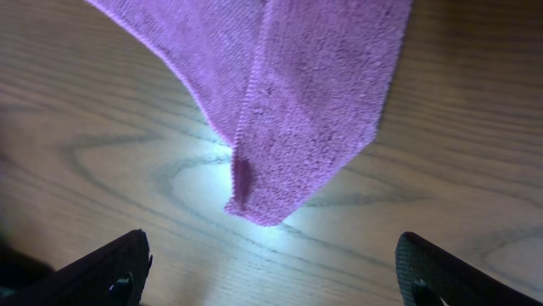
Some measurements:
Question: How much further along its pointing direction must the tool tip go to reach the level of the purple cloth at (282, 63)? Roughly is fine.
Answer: 90 millimeters forward.

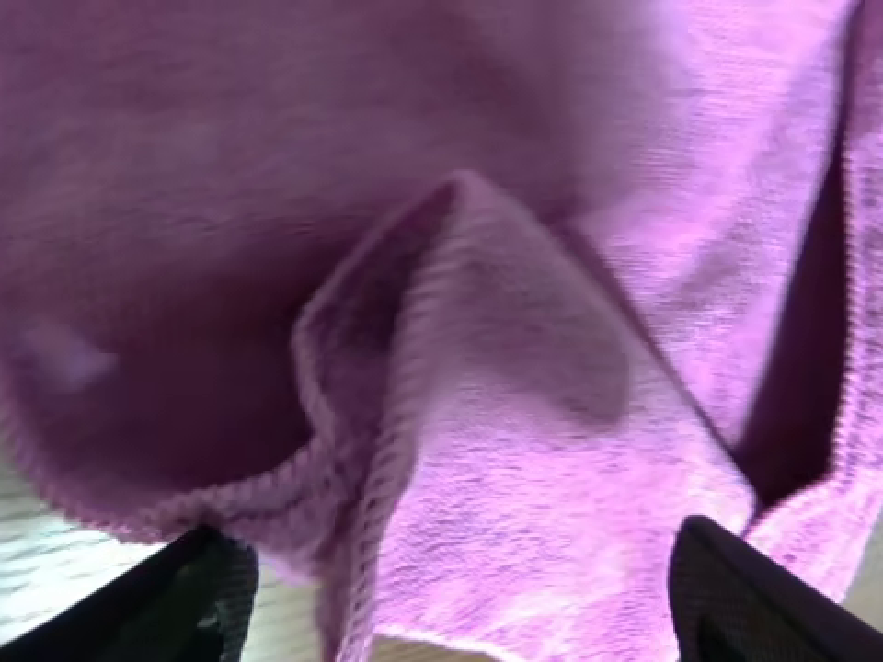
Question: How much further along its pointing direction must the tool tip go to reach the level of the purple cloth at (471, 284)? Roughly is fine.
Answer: 27 millimeters forward.

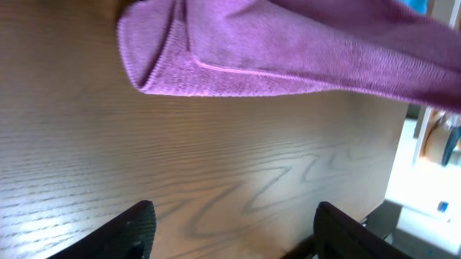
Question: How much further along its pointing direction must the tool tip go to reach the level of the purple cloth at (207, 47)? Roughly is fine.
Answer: 162 millimeters forward.

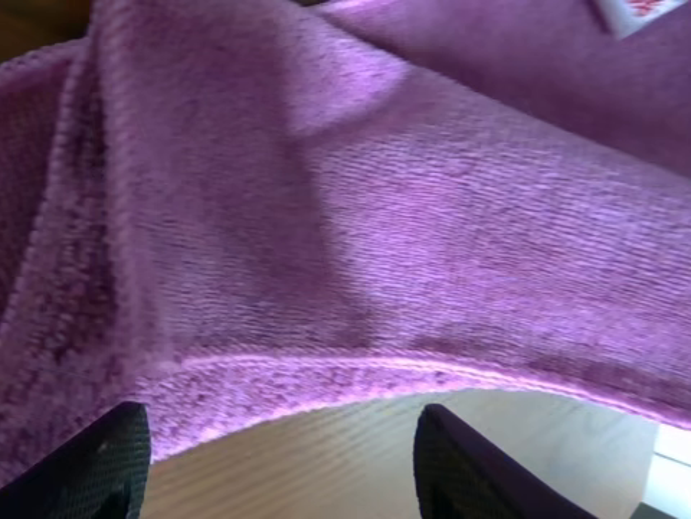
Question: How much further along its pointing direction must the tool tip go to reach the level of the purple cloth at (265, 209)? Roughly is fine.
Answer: 29 millimeters forward.

